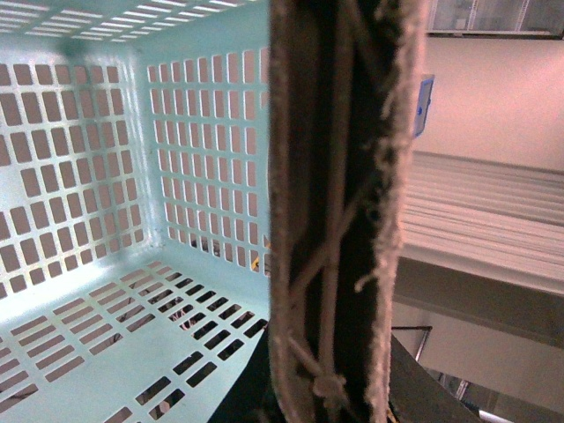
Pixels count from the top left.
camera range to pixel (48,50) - 25.2cm
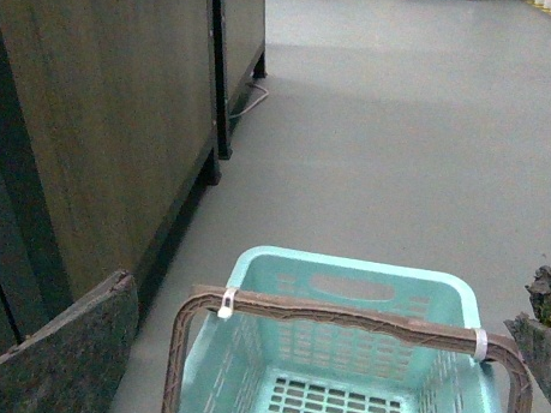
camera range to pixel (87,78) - 50.7cm
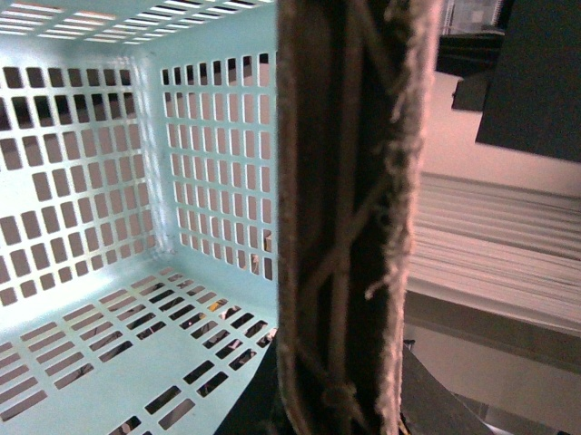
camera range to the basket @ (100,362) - 26.0cm
